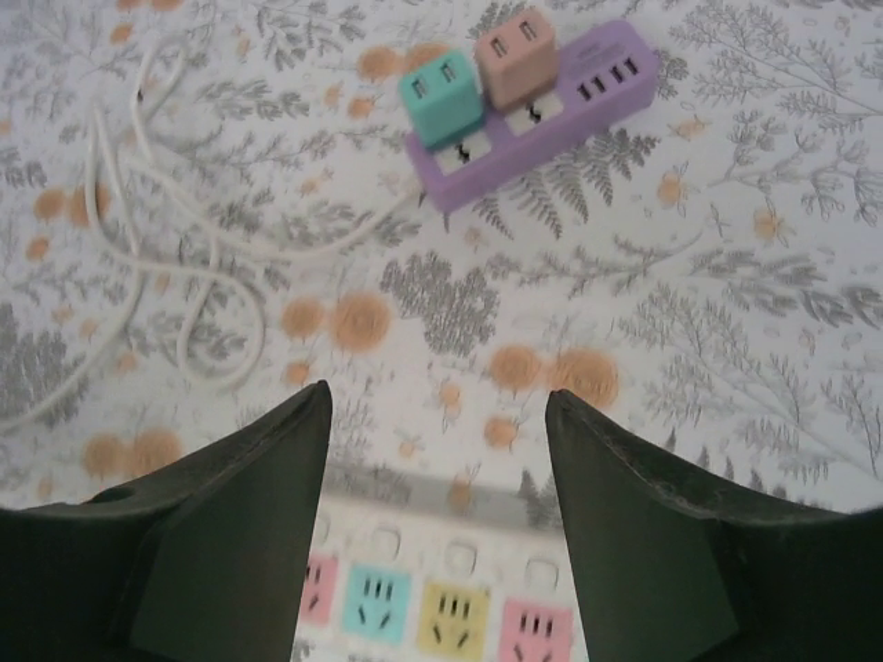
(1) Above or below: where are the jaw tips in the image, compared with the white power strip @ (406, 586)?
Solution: above
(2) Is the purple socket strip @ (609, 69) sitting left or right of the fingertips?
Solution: right
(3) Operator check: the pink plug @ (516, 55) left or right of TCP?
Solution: right
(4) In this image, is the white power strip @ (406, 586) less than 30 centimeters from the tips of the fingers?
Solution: yes
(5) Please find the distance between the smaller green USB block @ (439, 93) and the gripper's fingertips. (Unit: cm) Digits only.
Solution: 20.8
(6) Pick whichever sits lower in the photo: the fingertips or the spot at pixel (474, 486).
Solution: the spot at pixel (474, 486)
